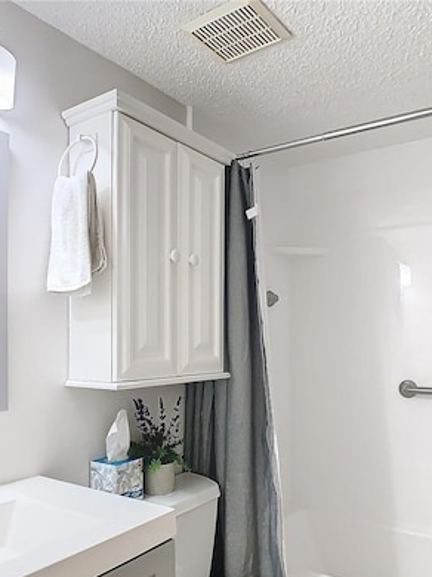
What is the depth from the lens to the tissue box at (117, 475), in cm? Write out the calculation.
Edge pixels: (89, 478), (143, 478)
Physical span across the view ≈ 16.9 cm
Apparent span = 143 - 89 = 54 px
Focal length ≈ 500 px
Depth = focal length × physical span / apparent span = 500 × 16.9 / 54 = 156.5 cm
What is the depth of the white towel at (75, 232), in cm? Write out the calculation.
Edge pixels: (82, 174), (74, 292)
Physical span across the view ≈ 32.9 cm
Apparent span = √((82 - 74)² + (292 - 174)²) = 118 px
Depth = focal length × physical span / apparent span = 500 × 32.9 / 118 = 139.4 cm
